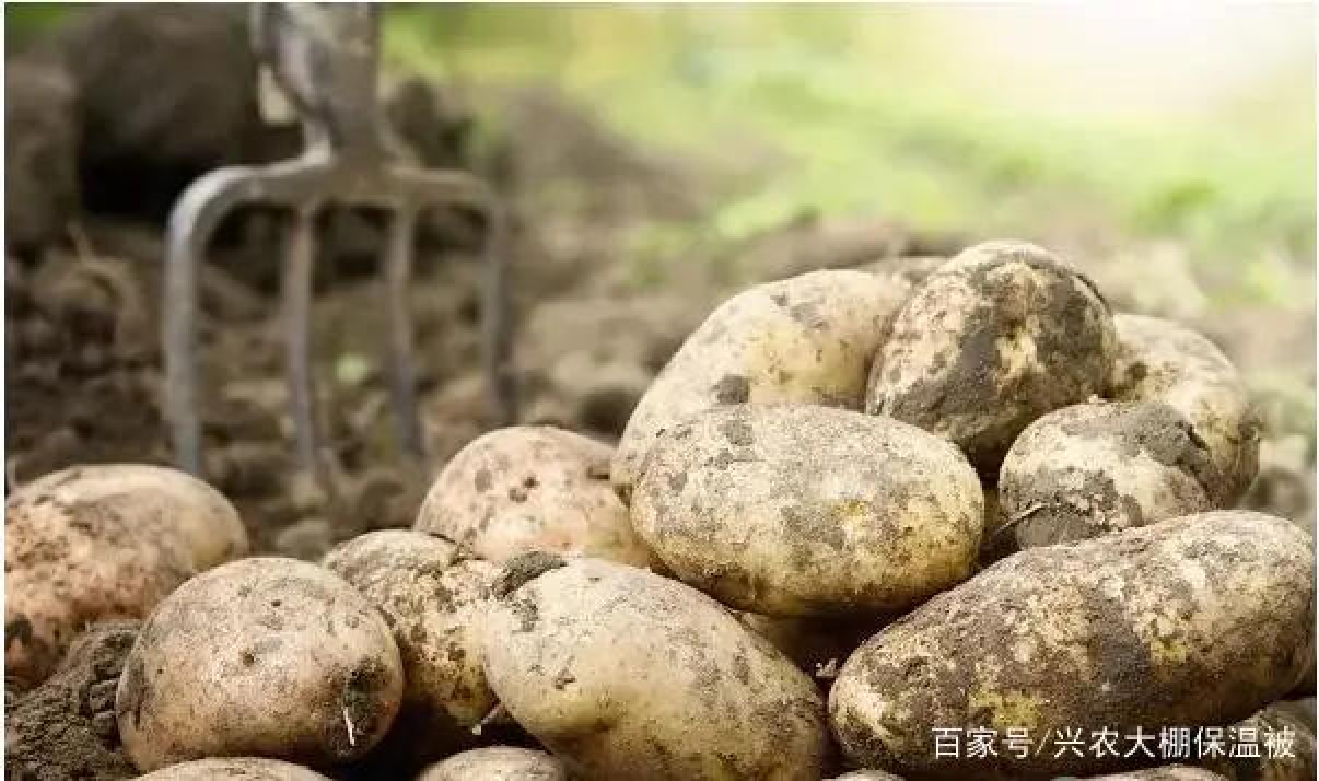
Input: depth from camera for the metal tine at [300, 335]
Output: 1.64 m.
